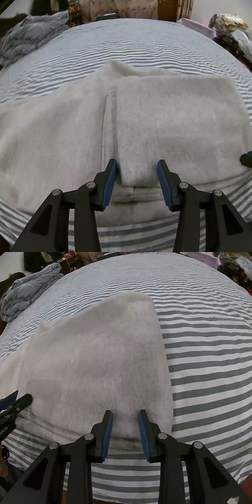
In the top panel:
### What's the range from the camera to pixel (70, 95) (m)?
0.175m

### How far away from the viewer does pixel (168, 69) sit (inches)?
9.7in

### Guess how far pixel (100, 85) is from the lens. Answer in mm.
186mm

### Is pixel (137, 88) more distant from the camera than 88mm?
Yes

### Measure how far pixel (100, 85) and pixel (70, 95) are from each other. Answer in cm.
5.3cm

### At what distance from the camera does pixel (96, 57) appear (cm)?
28.5cm

